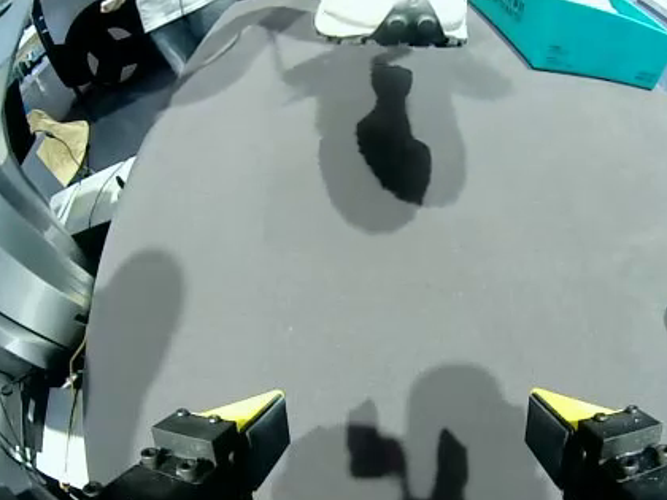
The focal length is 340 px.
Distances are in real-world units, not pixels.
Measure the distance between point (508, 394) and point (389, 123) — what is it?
12.23 inches

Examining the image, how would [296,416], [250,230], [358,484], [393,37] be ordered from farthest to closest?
[250,230] → [296,416] → [358,484] → [393,37]

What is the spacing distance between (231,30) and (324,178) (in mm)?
589

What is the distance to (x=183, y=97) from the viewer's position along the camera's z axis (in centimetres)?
49.9

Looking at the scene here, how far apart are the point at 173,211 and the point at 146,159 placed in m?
0.144

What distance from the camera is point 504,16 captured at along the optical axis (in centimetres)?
45.3

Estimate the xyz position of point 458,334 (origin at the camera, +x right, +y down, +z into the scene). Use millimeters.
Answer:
(94, 64, 238)

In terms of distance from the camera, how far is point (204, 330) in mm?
277

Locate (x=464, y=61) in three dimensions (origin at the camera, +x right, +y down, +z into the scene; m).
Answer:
(0.184, -0.298, 0.433)

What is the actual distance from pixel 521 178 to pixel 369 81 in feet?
0.810

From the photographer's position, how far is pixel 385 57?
1.497ft

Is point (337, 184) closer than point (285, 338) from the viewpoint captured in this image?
No

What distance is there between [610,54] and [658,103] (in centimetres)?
14.6

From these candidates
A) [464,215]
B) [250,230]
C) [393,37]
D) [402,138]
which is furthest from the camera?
[402,138]

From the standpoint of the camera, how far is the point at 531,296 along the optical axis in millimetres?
241

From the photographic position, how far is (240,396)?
24.4cm

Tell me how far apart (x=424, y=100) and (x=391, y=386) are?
1.104ft

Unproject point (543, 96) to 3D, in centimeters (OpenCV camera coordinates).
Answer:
(28.2, -22.9, 37.3)

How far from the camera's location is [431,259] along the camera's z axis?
274mm

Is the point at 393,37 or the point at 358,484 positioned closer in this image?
the point at 393,37

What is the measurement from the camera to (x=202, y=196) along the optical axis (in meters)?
0.360

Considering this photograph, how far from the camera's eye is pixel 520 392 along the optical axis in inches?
8.07

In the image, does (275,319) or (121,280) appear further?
(121,280)
